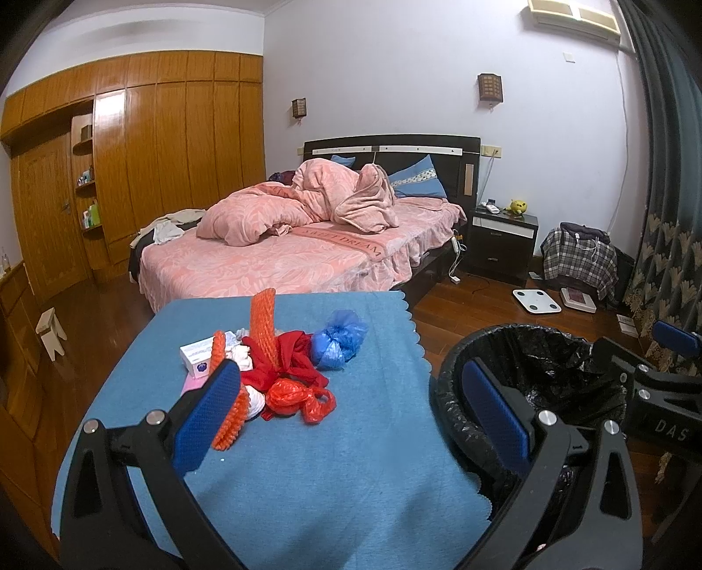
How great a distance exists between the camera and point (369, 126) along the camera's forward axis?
2307 mm

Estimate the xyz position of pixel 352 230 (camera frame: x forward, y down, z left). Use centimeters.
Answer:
(127.3, -27.3, 0.1)

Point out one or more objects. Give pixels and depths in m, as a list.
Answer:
- small white carton [197, 353]: 0.359 m
- crumpled red plastic bag [299, 397]: 0.308 m
- bunched blue plastic bag [338, 340]: 0.397 m
- nubby blue cloth [308, 460]: 0.262 m
- pink bed [271, 258]: 0.966 m

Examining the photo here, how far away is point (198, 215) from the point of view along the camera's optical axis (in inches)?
66.55

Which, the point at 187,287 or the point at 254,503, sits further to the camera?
the point at 187,287

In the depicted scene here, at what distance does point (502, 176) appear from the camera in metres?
1.780

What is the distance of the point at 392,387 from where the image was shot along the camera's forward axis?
36.5 centimetres

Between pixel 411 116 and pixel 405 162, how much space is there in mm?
451

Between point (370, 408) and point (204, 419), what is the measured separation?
0.292m

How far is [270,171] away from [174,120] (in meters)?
1.582

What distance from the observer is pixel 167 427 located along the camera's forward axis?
0.197 feet

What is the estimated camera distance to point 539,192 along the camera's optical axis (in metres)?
1.626

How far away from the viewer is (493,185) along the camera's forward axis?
1851 millimetres

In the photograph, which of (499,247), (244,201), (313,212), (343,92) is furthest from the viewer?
(343,92)

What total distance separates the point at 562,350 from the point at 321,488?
474 mm

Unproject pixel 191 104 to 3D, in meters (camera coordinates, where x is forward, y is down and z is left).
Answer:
(2.211, -2.185, 1.910)

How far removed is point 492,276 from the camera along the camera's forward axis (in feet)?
5.837

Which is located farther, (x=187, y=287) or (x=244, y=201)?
(x=244, y=201)
